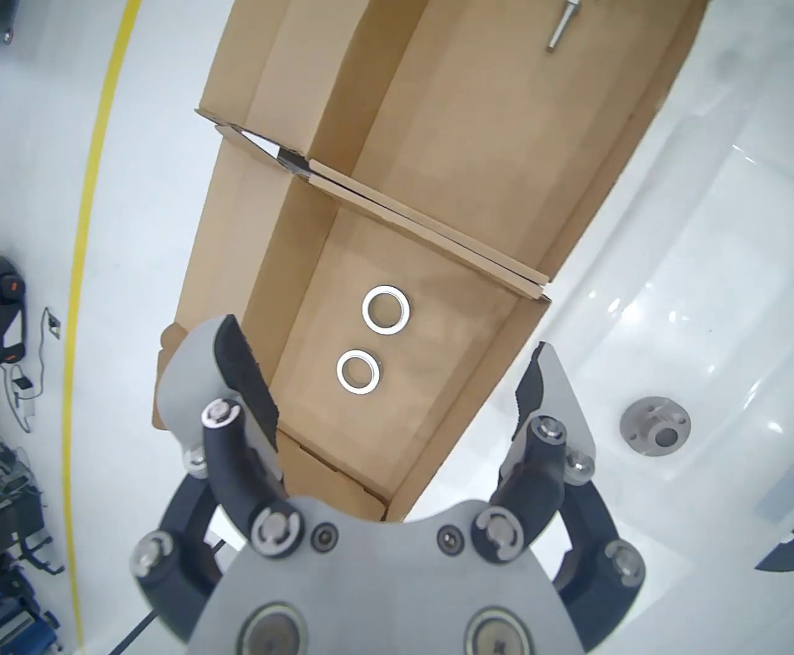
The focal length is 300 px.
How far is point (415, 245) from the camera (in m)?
0.29
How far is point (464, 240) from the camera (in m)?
0.21
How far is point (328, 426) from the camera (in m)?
0.36
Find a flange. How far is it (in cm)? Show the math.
Pixel: (655, 427)
Endpoints: (632, 404), (678, 449)
Apparent size = sqrt((678 - 632)**2 + (449 - 404)**2) = 64 px
Real size ~ 5.1 cm
Depth = focal length * real size / apparent size = 300 * 5.1 / 64 = 23.9 cm
